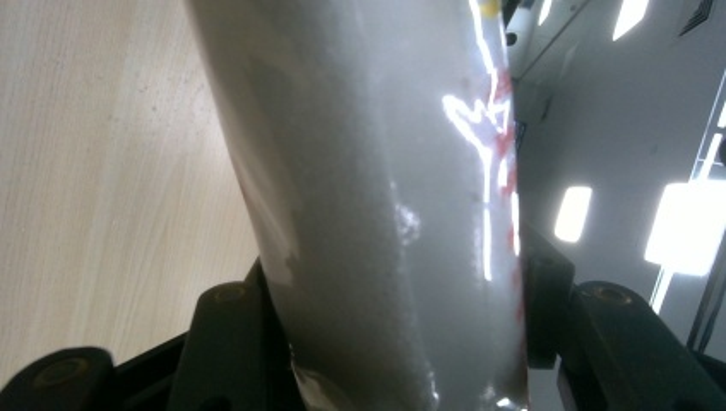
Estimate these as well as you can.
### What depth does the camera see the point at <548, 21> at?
I'd say 242.2 cm.

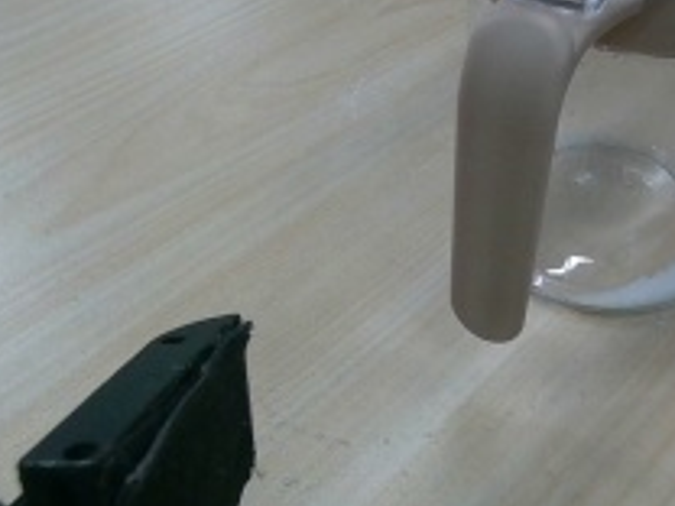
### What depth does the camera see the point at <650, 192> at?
I'd say 15.2 cm.

